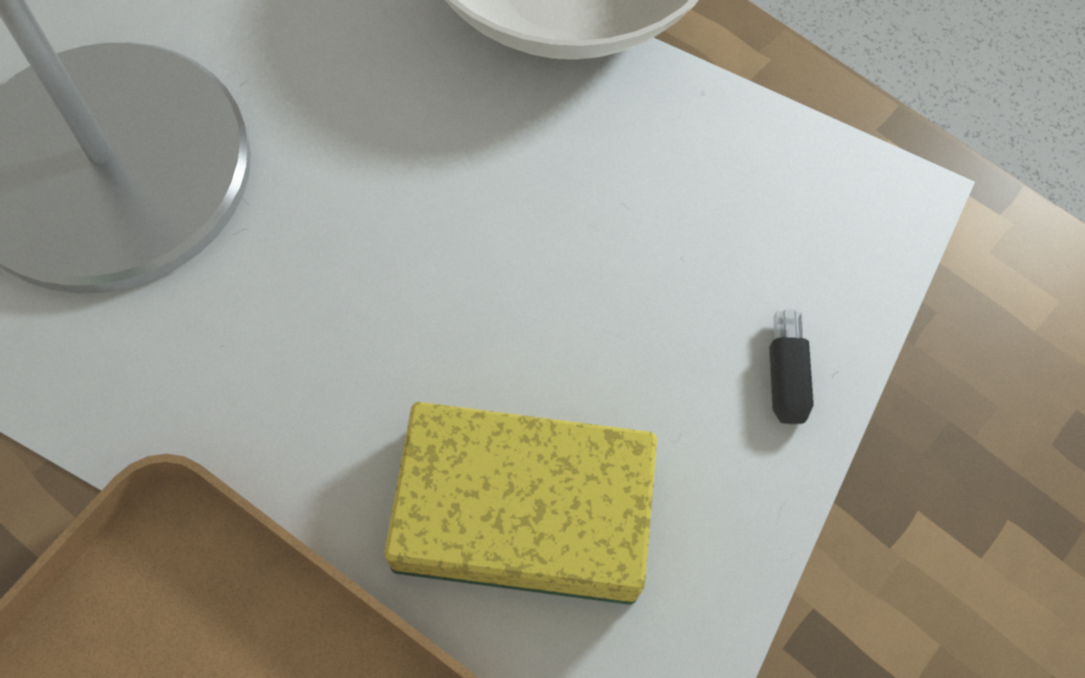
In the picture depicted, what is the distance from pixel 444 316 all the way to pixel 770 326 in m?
0.152

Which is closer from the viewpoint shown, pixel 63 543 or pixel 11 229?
pixel 63 543

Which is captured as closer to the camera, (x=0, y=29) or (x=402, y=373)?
(x=402, y=373)

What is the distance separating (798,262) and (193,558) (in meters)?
0.306

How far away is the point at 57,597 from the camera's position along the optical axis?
1.462 ft

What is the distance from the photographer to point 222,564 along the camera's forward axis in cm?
45.4

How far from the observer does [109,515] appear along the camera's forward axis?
0.454 m

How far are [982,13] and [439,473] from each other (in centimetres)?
137.3

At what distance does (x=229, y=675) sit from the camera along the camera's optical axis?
0.436 meters

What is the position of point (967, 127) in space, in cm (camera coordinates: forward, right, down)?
(145.3, 56.7, -28.2)

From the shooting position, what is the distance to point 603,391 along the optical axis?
49.4cm

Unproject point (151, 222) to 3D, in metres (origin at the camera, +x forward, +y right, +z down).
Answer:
(0.505, -0.182, -0.054)

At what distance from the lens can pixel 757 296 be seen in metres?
0.517

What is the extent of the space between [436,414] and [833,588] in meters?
0.184

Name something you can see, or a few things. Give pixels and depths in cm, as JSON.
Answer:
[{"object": "plug", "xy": [790, 369], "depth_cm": 48.6}]

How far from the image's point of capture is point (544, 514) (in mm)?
441

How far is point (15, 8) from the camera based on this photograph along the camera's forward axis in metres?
0.421
